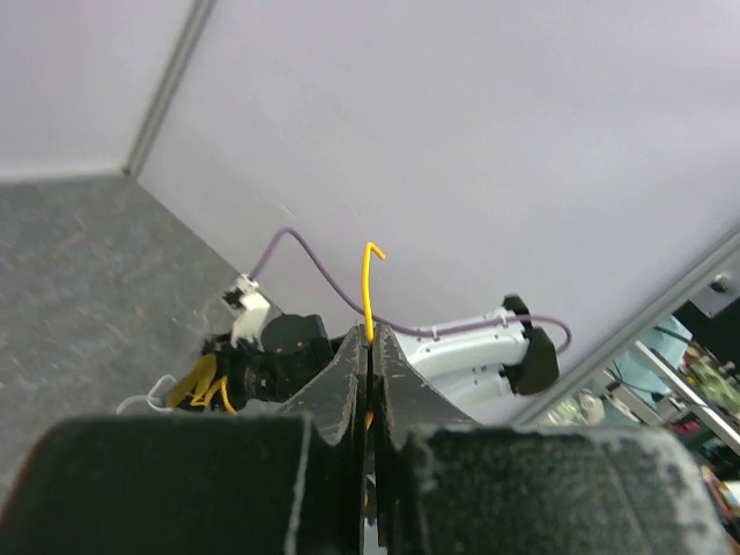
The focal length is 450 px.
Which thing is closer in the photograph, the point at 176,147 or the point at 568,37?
the point at 568,37

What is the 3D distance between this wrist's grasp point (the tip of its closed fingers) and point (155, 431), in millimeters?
117

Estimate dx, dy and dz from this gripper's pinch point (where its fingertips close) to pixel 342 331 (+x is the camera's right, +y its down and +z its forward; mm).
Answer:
(-73, 96, 845)

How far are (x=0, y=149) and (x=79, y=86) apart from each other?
169 millimetres

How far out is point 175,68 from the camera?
93.2 cm

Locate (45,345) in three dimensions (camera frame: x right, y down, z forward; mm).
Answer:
(-446, 90, 603)

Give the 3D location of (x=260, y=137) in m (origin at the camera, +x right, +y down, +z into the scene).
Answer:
(-0.241, -0.293, 0.934)

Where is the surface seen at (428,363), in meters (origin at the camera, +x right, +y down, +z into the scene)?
(0.062, 0.104, 0.554)

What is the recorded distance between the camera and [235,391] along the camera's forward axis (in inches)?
20.65

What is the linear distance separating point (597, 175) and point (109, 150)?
97.2 centimetres

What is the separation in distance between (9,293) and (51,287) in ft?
0.173

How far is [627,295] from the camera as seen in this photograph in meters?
0.789

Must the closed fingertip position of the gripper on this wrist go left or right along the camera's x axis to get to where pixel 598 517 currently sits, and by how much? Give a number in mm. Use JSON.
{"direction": "right", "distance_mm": 17}

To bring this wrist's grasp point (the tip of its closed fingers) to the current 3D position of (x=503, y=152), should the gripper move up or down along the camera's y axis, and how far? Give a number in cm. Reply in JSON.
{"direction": "up", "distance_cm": 24.1}

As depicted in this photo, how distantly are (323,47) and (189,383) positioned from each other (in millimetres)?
646

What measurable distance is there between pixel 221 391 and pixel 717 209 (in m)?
0.781

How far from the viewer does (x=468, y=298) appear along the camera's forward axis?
884 mm

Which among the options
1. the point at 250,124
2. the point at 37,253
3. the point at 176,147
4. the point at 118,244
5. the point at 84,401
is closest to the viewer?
the point at 84,401

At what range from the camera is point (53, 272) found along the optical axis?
27.39 inches

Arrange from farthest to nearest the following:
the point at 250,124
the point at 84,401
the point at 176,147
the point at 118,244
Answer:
the point at 176,147 → the point at 250,124 → the point at 118,244 → the point at 84,401

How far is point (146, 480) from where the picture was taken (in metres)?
0.031

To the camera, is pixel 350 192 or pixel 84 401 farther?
pixel 350 192

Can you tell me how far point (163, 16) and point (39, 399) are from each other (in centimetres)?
70.6

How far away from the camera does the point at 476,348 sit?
566 millimetres

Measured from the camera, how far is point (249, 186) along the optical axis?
973mm

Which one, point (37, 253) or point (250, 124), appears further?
point (250, 124)

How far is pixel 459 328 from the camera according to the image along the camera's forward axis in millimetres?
578
